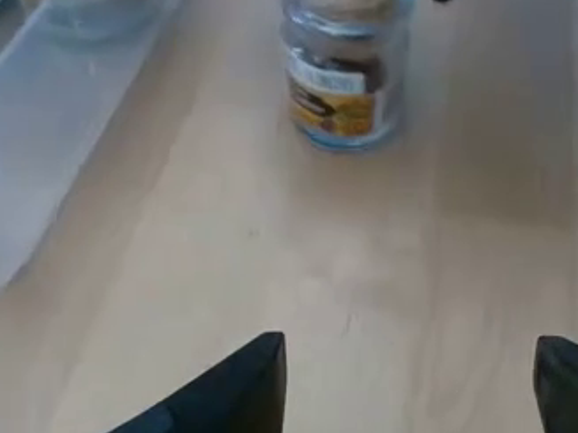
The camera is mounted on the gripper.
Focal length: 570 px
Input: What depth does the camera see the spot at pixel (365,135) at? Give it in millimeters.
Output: 198
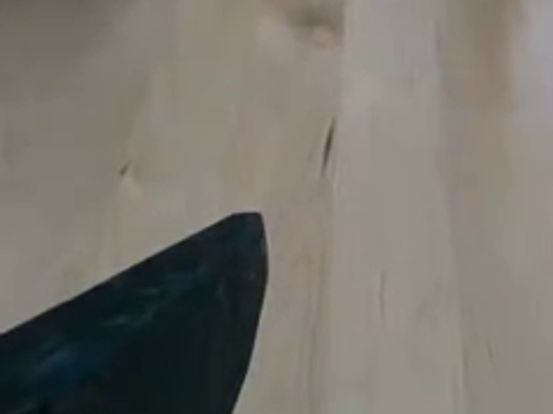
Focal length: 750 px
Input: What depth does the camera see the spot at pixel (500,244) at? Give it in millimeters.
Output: 279
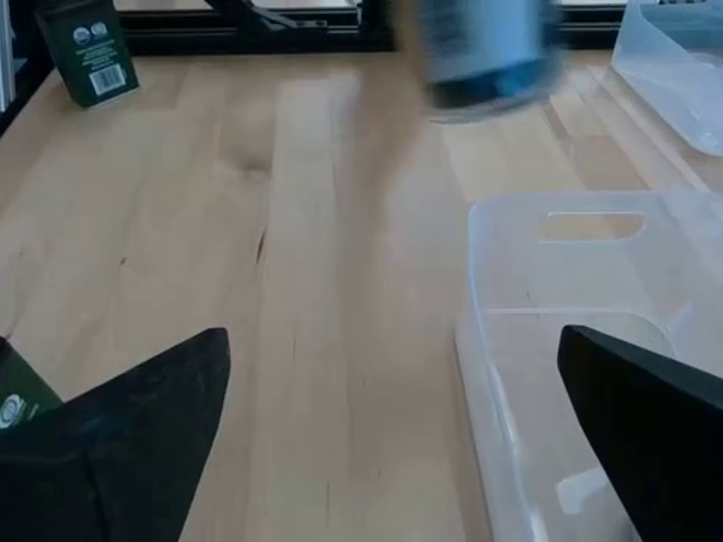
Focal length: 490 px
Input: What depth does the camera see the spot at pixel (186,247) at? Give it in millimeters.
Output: 318
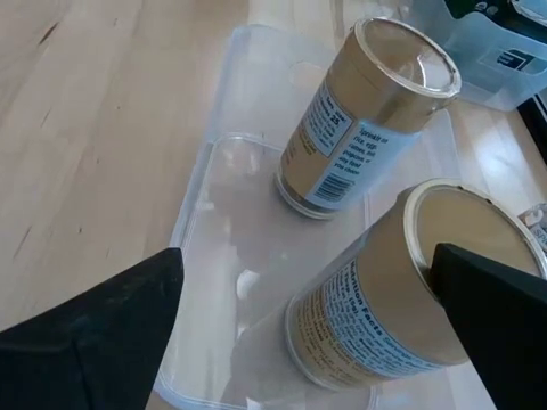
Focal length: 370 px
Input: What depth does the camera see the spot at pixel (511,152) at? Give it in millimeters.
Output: 388
